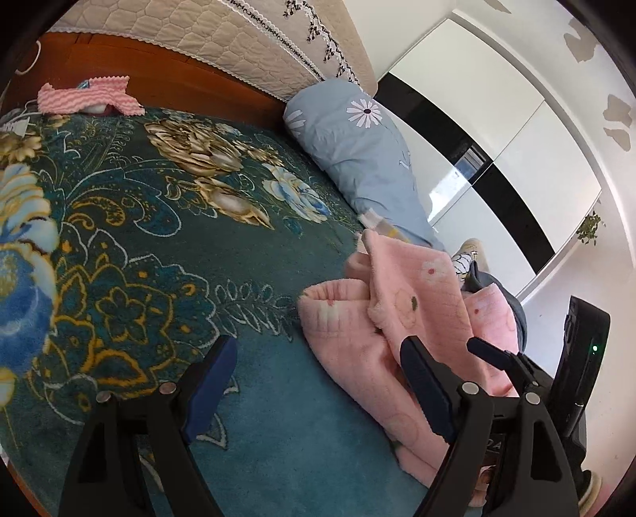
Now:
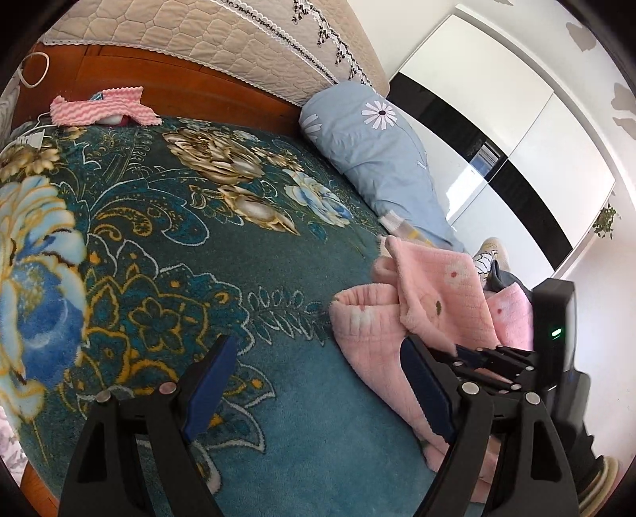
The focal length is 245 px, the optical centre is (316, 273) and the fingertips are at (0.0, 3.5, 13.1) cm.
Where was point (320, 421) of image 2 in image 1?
[285, 418]
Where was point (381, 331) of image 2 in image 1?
[349, 327]
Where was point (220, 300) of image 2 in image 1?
[186, 292]
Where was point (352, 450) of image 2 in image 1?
[319, 449]
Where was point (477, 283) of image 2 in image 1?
[455, 282]
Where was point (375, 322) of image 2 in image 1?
[344, 318]
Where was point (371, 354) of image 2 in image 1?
[340, 350]
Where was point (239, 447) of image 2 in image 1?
[200, 442]
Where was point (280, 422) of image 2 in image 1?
[243, 417]
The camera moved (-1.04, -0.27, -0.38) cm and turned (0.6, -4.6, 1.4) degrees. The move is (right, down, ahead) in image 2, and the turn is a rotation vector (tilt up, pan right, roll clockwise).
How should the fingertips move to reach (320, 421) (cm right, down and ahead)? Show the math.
Match in image 1: (285, 418)
Lens distortion: too large to triangulate
Depth by eye: about 15.6 cm
Right of the camera: about 0.3 cm
Down from the camera: about 10.8 cm
From the fingertips = (right, down, depth) - fingertips = (0.3, 10.8, 15.6) - (0.0, 3.5, 13.1) = (0.3, 7.3, 2.5) cm
If I closed now, would that point be between the fingertips? no
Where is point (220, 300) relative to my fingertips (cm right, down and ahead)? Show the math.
Match in image 1: (186, 292)
Lens distortion: too large to triangulate
Depth by eye: about 18.4 cm
Right of the camera: about -7.7 cm
Down from the camera: about 2.1 cm
From the fingertips = (right, down, depth) - fingertips = (-7.7, 2.1, 18.4) - (0.0, 3.5, 13.1) = (-7.7, -1.4, 5.3) cm
If I closed now, would that point be between the fingertips? no
